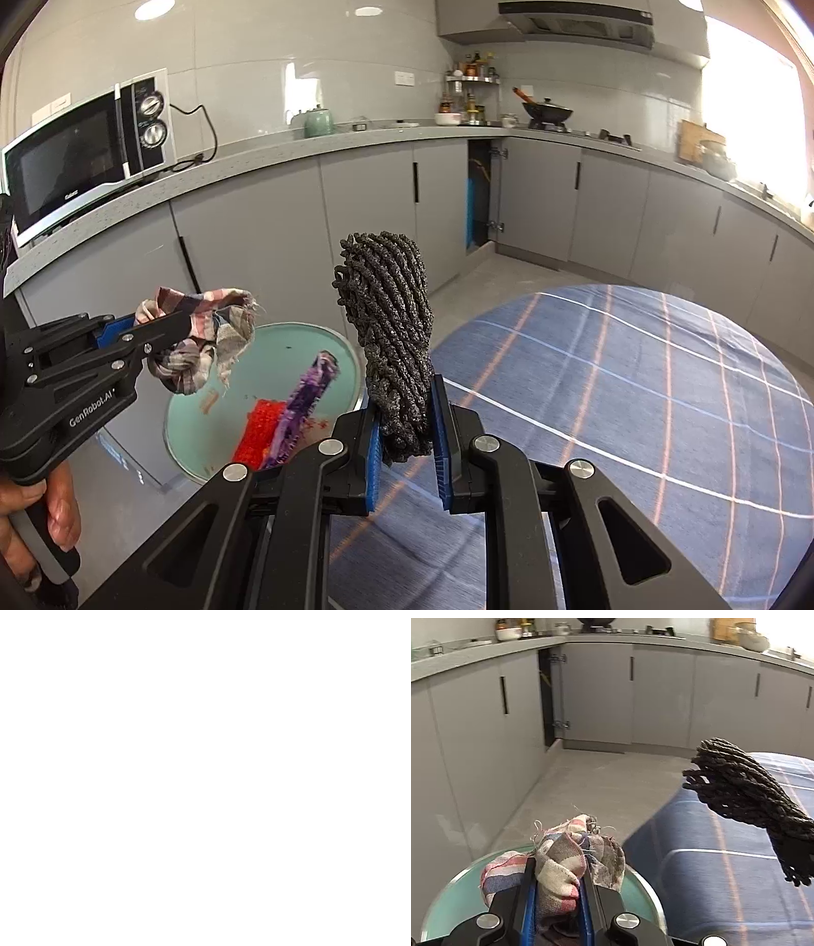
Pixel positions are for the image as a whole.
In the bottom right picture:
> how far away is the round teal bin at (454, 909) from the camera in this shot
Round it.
24 cm.
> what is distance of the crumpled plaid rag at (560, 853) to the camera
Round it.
11 cm.
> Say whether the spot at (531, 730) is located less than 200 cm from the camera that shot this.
Yep.
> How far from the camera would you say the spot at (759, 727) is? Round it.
173 cm.
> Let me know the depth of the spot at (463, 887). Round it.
26 cm.
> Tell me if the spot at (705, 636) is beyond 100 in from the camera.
Nope.
